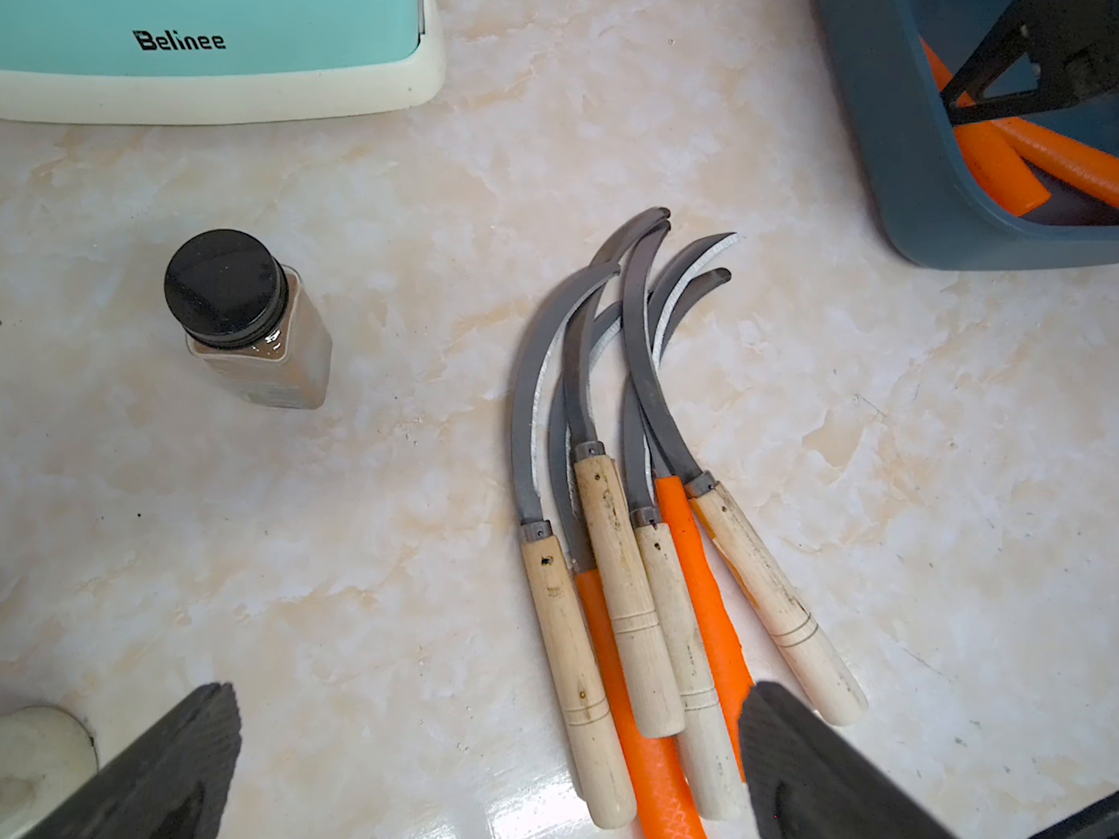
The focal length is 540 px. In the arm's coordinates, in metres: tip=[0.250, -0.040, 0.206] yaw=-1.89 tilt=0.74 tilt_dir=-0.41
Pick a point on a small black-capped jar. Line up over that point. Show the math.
Small black-capped jar: at (238, 300)
Spot straight below the gripper: (455, 619)
Gap right in the picture ≈ -0.086 m
Gap up in the picture ≈ 0.116 m
Picture right, in the arm's axes = (cos(yaw), sin(yaw)) = (cos(-1.89), sin(-1.89)) = (-0.314, -0.949)
Picture up, in the arm's axes = (-sin(yaw), cos(yaw)) = (0.949, -0.314)
Move = gap right × picture right + gap up × picture up = -0.086 × (-0.314, -0.949) + 0.116 × (0.949, -0.314) = (0.137, 0.045) m
Goal = tip + move = (0.250, -0.040) + (0.137, 0.045) = (0.387, 0.005) m
Distance to move = √(0.137² + 0.045²) = 0.144 m
Lined up before moving (within 0.02 m)? 0.144 ≥ 0.02, so no
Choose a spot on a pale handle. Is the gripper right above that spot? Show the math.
Pale handle: at (570, 655)
Spot straight below the gripper: (455, 619)
Gap right in the picture ≈ 0.056 m
Gap up in the picture ≈ -0.015 m
Picture right, in the arm's axes = (cos(yaw), sin(yaw)) = (cos(-1.89), sin(-1.89)) = (-0.314, -0.949)
Picture up, in the arm's axes = (-sin(yaw), cos(yaw)) = (0.949, -0.314)
Move = gap right × picture right + gap up × picture up = 0.056 × (-0.314, -0.949) + (-0.015) × (0.949, -0.314) = (-0.032, -0.048) m
Goal = tip + move = (0.250, -0.040) + (-0.032, -0.048) = (0.218, -0.088) m
Distance to move = √((-0.032)² + (-0.048)²) = 0.058 m
Lined up (within 0.02 m)? 0.058 ≥ 0.02, so no
